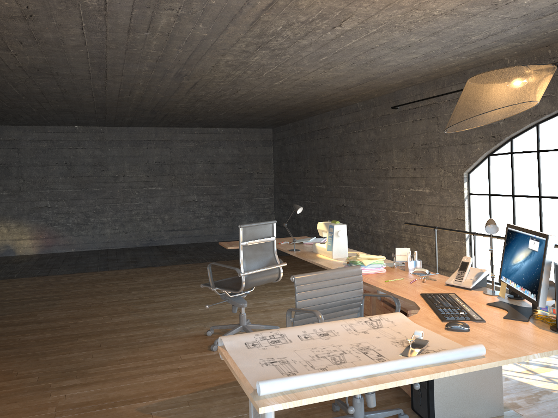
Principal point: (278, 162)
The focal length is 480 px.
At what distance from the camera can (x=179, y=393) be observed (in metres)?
3.12

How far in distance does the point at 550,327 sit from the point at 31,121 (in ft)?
29.9

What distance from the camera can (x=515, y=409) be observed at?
2.82 meters

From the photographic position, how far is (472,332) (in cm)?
199

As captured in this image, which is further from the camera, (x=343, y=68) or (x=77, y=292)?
(x=77, y=292)

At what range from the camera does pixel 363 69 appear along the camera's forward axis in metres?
5.17

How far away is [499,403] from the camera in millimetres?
2745

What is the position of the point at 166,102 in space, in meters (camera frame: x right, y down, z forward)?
(-1.65, -0.89, 7.06)

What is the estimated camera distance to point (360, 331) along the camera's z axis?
2.03 meters

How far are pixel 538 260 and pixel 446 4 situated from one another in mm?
1840

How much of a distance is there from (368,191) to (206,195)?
15.4ft

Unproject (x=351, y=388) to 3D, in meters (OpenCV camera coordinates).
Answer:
(0.23, 0.70, 1.49)

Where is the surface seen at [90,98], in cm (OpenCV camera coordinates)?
(-258, -88, 657)

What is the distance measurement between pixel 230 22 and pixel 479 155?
314 cm

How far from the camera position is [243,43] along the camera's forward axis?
4040mm

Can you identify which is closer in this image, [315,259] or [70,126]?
[315,259]

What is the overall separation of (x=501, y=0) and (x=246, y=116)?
6.18 meters

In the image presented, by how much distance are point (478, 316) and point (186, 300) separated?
3.95 metres

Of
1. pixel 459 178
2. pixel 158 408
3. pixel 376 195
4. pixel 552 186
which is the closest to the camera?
pixel 158 408

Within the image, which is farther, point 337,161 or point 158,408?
point 337,161

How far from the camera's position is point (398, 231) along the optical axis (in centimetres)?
658

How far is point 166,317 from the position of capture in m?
4.85

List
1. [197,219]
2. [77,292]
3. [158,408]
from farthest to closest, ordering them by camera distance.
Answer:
[197,219] → [77,292] → [158,408]
